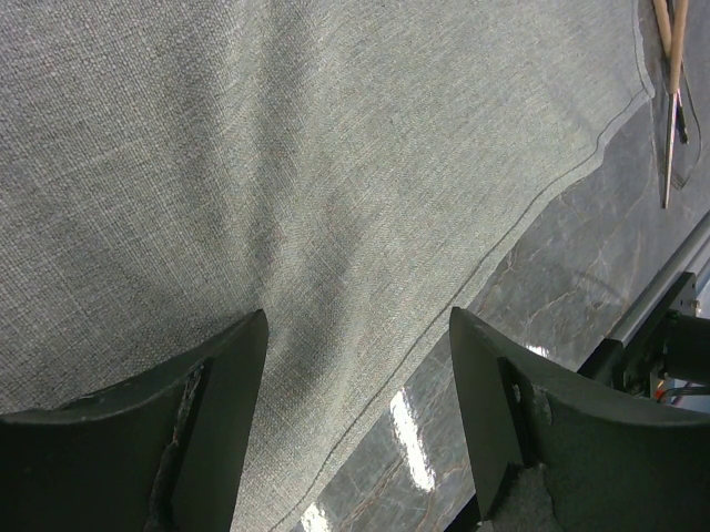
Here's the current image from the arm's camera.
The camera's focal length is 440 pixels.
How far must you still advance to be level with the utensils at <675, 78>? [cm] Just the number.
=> 28.3
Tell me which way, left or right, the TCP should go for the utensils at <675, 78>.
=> right
